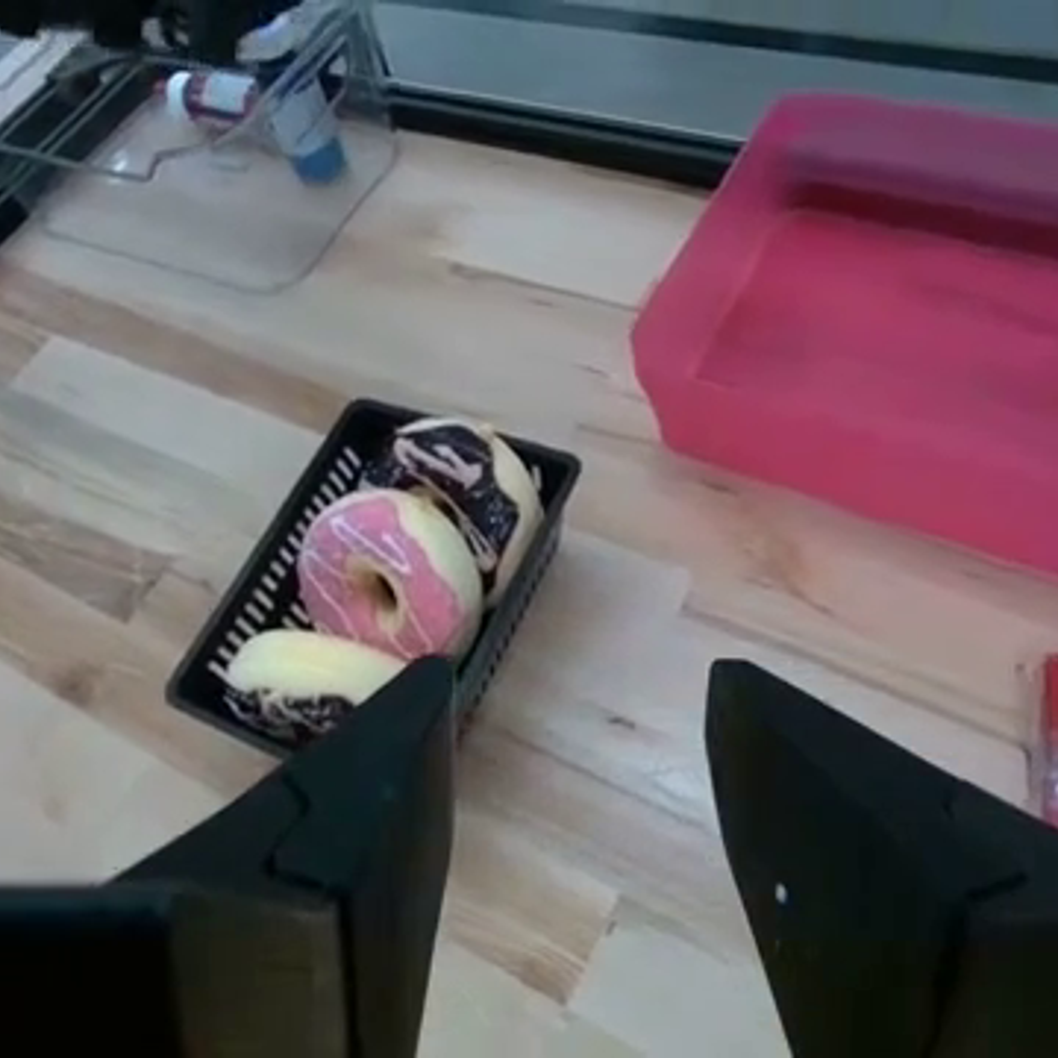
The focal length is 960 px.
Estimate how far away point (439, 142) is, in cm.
60.6
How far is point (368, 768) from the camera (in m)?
0.08
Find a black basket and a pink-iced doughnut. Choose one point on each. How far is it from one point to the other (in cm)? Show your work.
Black basket: pixel (263, 606), depth ~ 39.8 cm
Pink-iced doughnut: pixel (386, 562), depth ~ 36.8 cm
Gap across the image ~ 5.8 cm
Depth gap = 39.8 - 36.8 = 3.0 cm
Total distance = sqrt(gap across the image**2 + depth gap**2) = sqrt(5.8**2 + 3.0**2) = 6.5 cm
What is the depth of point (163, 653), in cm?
44.5
